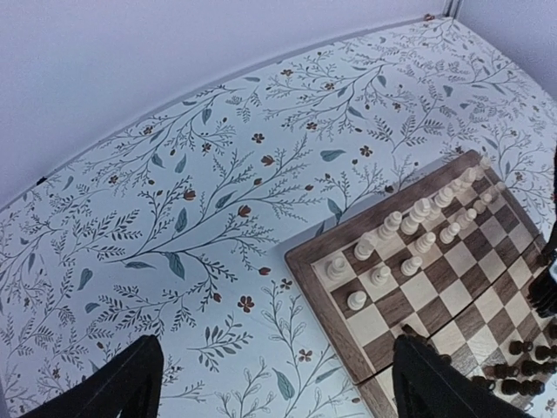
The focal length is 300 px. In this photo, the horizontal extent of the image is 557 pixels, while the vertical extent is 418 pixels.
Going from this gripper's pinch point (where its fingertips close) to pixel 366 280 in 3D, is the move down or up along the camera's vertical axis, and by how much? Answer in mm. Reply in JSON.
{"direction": "down", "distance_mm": 20}

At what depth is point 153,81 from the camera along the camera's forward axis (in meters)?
0.41

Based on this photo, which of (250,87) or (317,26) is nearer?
(250,87)

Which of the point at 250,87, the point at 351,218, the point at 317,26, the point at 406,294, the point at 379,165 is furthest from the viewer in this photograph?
the point at 317,26

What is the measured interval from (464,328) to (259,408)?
0.21 metres

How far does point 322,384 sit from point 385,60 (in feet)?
1.62

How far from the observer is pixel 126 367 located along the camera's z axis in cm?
7.0

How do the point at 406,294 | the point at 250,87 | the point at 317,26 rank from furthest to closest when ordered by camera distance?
the point at 317,26, the point at 250,87, the point at 406,294

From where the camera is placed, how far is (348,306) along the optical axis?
25.6cm

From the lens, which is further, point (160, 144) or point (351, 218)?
point (160, 144)

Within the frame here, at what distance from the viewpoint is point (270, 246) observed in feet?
1.04

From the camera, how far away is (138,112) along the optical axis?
440mm

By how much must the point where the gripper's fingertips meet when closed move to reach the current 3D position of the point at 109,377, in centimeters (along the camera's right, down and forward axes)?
(-4.6, -0.4, -3.0)

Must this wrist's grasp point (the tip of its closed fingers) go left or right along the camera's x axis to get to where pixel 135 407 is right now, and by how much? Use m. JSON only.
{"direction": "left", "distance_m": 0.047}

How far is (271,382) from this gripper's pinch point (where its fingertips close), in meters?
0.20

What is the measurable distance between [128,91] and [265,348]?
1.342 ft

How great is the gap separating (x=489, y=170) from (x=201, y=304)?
15.03 inches

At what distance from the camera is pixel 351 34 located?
49.9 cm

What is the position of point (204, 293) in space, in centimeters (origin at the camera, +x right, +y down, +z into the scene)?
(-7.5, 9.4, 29.6)

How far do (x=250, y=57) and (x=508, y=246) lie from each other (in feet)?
1.56

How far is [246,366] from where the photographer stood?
260 millimetres

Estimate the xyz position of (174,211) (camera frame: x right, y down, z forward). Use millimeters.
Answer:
(-123, 8, 345)

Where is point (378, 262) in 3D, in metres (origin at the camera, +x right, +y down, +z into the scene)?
(0.099, 0.056, 0.274)

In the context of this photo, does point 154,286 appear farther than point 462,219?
Yes

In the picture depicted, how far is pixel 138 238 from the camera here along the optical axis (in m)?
0.33

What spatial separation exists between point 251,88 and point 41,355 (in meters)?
0.49

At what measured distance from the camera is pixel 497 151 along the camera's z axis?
13.92 inches
